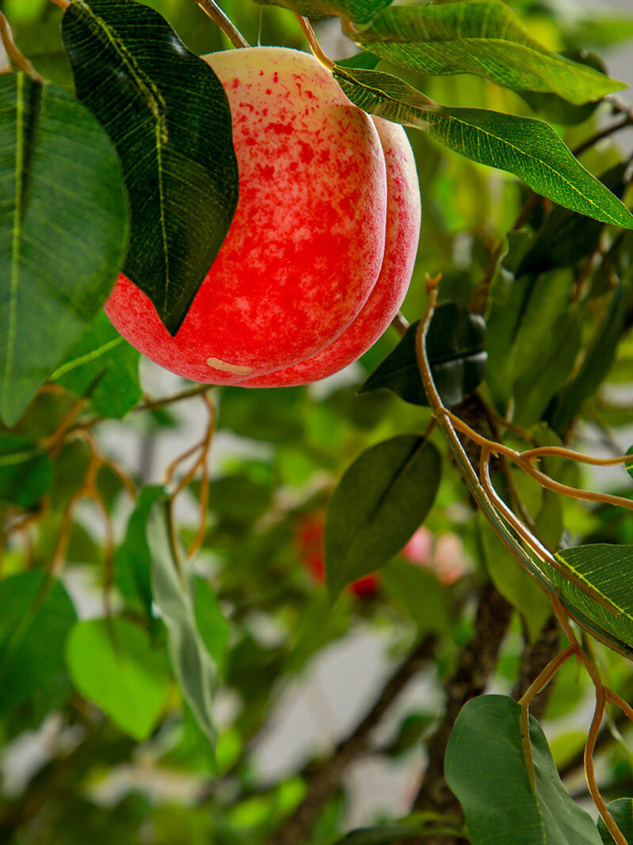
nearer the camera, the green leaf seen at [181, 619] or the leaf stem seen at [314, 43] ... leaf stem
the leaf stem seen at [314, 43] span across (cm) ... 0.2
the green leaf seen at [181, 619] ↔ the ripe peach seen at [293, 235] distance (cm) ... 14.4
lens-to-ripe peach seen at [293, 235] distance (cm) ... 28.4
max dimension of the ripe peach seen at [293, 235] (cm) ... 7.4
